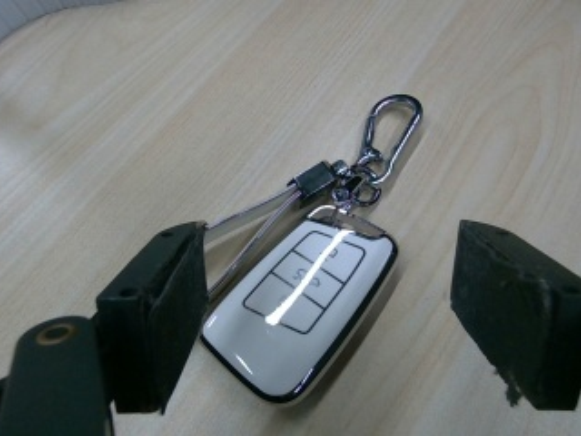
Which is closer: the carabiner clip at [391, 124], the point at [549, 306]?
the point at [549, 306]
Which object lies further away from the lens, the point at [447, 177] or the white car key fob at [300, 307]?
the point at [447, 177]
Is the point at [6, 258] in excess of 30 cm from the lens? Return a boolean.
false
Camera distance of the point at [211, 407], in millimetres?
roughly 128 mm
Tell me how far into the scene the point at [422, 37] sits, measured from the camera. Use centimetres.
roughly 18.8 cm
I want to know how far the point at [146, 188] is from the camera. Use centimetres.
roughly 16.6 cm
